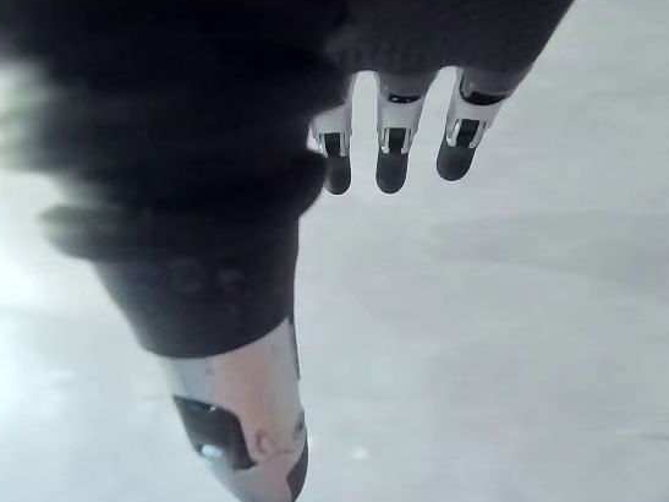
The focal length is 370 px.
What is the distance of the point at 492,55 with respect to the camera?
0.241ft

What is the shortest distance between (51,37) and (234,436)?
0.062 m

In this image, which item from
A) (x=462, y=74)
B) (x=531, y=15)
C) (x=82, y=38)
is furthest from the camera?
(x=462, y=74)

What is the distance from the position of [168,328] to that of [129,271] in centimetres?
1.1

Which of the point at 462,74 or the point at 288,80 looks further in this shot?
the point at 462,74

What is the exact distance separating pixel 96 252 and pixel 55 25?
0.029m

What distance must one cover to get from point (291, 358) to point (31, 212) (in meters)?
0.212

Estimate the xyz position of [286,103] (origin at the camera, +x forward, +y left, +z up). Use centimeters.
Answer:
(5.0, 0.6, 1.9)

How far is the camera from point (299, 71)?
5.0 centimetres

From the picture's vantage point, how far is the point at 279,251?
0.213 ft

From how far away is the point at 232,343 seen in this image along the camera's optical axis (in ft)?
0.206

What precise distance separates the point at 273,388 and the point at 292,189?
0.122ft

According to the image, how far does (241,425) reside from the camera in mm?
65

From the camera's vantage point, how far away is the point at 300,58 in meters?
0.050

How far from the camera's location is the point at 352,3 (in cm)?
5.5

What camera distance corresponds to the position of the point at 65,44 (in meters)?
0.041

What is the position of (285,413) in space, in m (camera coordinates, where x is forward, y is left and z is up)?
(0.071, 0.010, -0.032)

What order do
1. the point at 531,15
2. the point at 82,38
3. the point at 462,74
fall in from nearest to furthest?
the point at 82,38, the point at 531,15, the point at 462,74

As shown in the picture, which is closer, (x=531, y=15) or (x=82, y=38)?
(x=82, y=38)

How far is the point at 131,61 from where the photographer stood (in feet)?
0.144

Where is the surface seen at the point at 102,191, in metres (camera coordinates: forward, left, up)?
(0.050, 0.031, 0.008)

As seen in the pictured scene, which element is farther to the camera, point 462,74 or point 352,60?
point 462,74

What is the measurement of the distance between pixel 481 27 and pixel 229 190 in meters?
0.049
